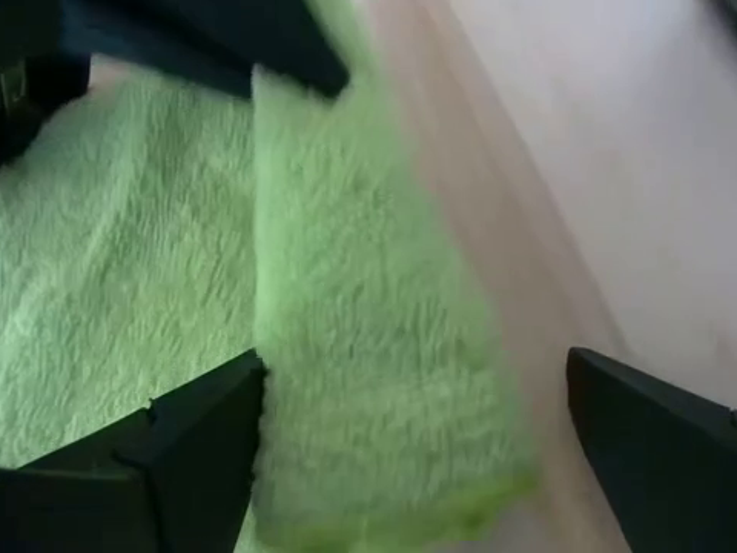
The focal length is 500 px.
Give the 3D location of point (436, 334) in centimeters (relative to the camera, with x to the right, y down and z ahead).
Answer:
(1.5, 1.3, 11.1)

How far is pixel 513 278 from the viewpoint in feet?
0.416

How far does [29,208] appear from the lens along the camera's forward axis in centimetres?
16.2

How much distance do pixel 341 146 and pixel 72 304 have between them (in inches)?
3.59

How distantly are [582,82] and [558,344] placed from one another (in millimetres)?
81

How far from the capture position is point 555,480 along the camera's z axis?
0.107 meters

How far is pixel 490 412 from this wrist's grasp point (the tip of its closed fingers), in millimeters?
17

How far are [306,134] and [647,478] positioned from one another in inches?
3.98

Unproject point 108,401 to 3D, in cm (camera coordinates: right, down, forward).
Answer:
(-7.0, 3.4, 13.3)

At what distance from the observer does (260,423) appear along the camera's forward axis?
0.312 ft

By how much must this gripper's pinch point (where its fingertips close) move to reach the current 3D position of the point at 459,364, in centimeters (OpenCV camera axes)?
(0.8, -0.1, 0.1)

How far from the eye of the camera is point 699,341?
4.45 inches

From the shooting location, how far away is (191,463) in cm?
6.8

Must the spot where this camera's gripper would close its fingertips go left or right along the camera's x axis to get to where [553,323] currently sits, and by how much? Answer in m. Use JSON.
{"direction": "right", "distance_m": 0.033}

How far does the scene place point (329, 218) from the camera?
116mm

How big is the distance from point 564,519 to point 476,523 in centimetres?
1.9

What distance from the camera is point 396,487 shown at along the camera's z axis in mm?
100

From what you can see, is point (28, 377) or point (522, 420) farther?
point (28, 377)

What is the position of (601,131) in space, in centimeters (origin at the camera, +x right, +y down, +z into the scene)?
(6.5, -4.1, 13.9)

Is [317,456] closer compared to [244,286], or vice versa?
[317,456]

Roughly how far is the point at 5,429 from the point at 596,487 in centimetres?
15.1

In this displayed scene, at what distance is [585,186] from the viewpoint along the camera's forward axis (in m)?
0.133

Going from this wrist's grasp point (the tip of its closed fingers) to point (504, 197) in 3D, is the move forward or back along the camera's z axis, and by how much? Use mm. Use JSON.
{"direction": "forward", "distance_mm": 27}

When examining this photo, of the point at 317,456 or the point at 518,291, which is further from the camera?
the point at 518,291
